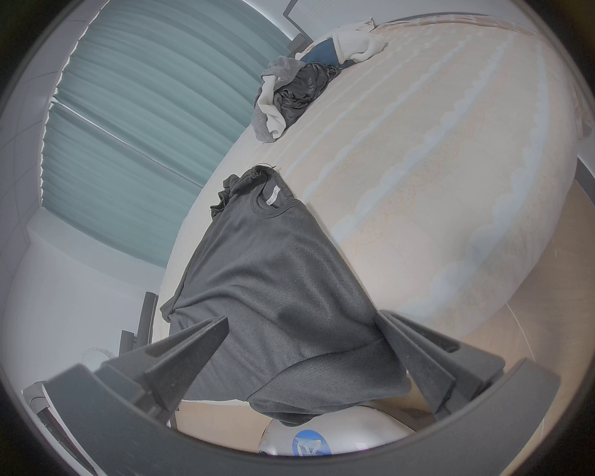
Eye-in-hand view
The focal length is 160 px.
Input: Compute the depth of the surface at (286,261) in camera coordinates. I need it in centimetres. Number only.
Output: 14.7
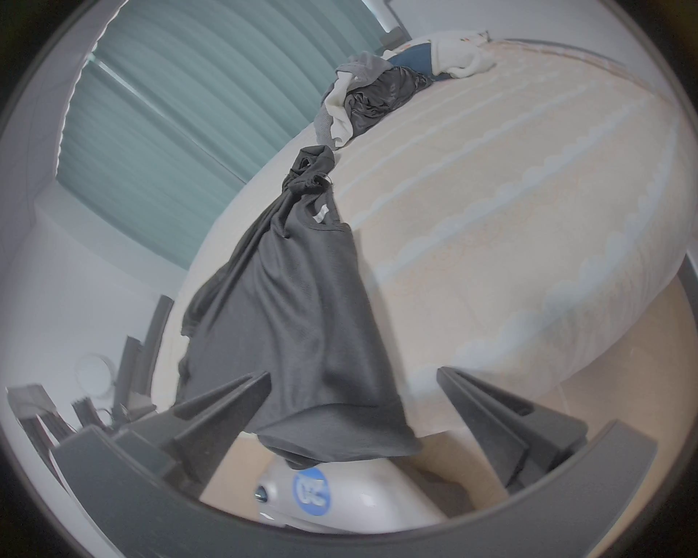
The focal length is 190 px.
Input: Compute the depth of the surface at (506,224) in camera coordinates. I need it in centimetres. Number only.
Output: 9.5
